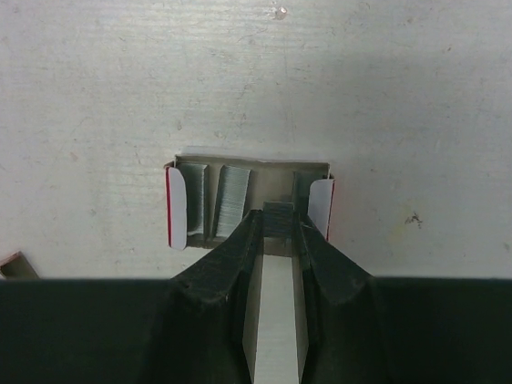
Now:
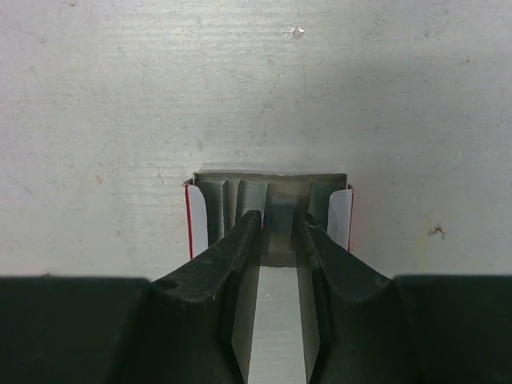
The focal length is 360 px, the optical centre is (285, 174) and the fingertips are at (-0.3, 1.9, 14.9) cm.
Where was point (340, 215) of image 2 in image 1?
[321, 204]
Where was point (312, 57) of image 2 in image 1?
[294, 38]
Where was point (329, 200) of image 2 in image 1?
[310, 188]
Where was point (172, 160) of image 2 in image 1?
[150, 139]
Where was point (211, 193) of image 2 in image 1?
[192, 177]
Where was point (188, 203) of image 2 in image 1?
[168, 186]
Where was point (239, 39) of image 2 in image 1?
[220, 18]
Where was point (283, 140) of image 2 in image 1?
[263, 123]
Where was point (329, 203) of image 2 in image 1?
[310, 192]
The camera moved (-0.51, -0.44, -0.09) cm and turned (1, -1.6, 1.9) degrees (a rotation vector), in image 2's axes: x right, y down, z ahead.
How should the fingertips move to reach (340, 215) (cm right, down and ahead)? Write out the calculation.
Match in image 1: (321, 204)
Lens distortion: small
With the camera's turn undone = (321, 204) rotated by (-1, 1.6, -1.9) degrees = (332, 209)
Disparity in x = 332 - 340 = -8 px, too small to triangulate
Depth: about 14.9 cm
Right of the camera = (x - centre x) * depth / focal length = (340 - 285) * 14.9 / 360 = 2.3 cm
Down from the camera = (y - centre y) * depth / focal length = (215 - 174) * 14.9 / 360 = 1.7 cm
Offset = (right, down, depth) - fingertips = (2.3, 1.7, 14.9) - (-0.3, 1.9, 14.9) = (2.6, -0.2, 0.0) cm
Would closing now pinch that exact spot? maybe
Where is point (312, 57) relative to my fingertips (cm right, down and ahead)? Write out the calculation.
Match in image 1: (294, 38)
Lens distortion: small
With the camera's turn undone = (294, 38) rotated by (-1, 1.6, -1.9) degrees = (300, 45)
Disparity in x = 300 - 312 = -12 px
Pixels from centre = 300 - 285 = 15 px
Depth = (focal length * move right - pixels from centre * move ahead) / disparity = (360 * (-0.51) - 15 * (-0.09)) / (-12) = (-183.6 - (-1.35)) / (-12) = -182.25 / (-12) = 15.2 cm
Right of the camera = (x - centre x) * depth / focal length = (312 - 285) * 15.2 / 360 = 1.1 cm
Down from the camera = (y - centre y) * depth / focal length = (57 - 174) * 15.2 / 360 = -4.9 cm
Offset = (right, down, depth) - fingertips = (1.1, -4.9, 15.2) - (-0.3, 1.9, 14.9) = (1.4, -6.8, 0.3) cm
Would closing now pinch that exact spot? no
